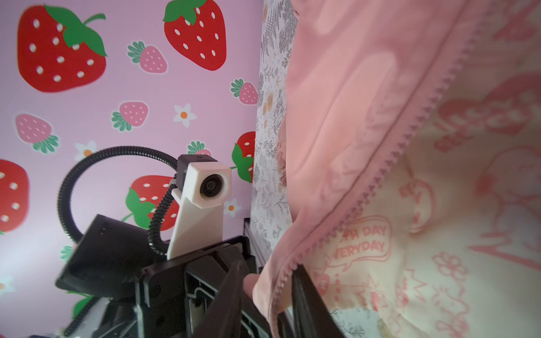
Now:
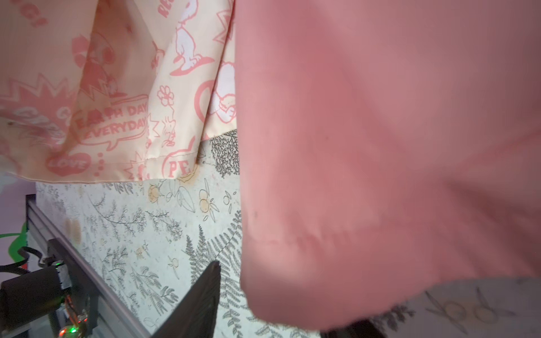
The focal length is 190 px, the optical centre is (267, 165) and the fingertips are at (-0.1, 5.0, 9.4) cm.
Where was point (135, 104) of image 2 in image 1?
[371, 224]
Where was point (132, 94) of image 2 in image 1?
[368, 214]
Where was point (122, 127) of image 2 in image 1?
[357, 249]
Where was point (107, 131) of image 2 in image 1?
[345, 254]
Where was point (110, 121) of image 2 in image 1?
[347, 243]
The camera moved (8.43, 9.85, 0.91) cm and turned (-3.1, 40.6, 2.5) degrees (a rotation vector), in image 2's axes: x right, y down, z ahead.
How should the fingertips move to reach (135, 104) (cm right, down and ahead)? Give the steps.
Match in image 1: (371, 224)
Lens distortion: small
Without the rotation = (371, 224) rotated by (3.1, -40.6, -2.5) degrees = (229, 206)
Shift in y = 206 − 104 = 102 px
Pixels from centre = 206 − 165 = 41 px
Depth = (focal length × move down − pixels from centre × move ahead) / shift = (190 × 9.85 − 41 × 0.91) / 102 = (1871.5 − 37.31) / 102 = 1834.19 / 102 = 18.0 cm
Right of the camera ≈ -12.5 cm
Down from the camera ≈ -5.4 cm
Offset = (right, down, depth) − fingertips = (-12.5, -5.4, 18.0) − (-0.1, 5.0, 9.4) = (-12.4, -10.4, 8.6) cm
If I closed now, would that point be between the fingertips? no
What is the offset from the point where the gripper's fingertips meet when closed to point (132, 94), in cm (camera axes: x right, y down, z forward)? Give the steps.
Match in image 1: (368, 214)
Lens distortion: small
Without the rotation = (368, 214) rotated by (3.1, -40.6, -2.5) degrees = (226, 197)
Shift in y = 197 − 94 = 103 px
Pixels from centre = 197 − 165 = 32 px
Depth = (focal length × move down − pixels from centre × move ahead) / shift = (190 × 9.85 − 32 × 0.91) / 103 = (1871.5 − 29.12) / 103 = 1842.38 / 103 = 17.9 cm
Right of the camera ≈ -12.7 cm
Down from the camera ≈ -6.2 cm
Offset = (right, down, depth) − fingertips = (-12.7, -6.2, 17.9) − (-0.1, 5.0, 9.4) = (-12.6, -11.2, 8.5) cm
If I closed now, would that point be between the fingertips? no
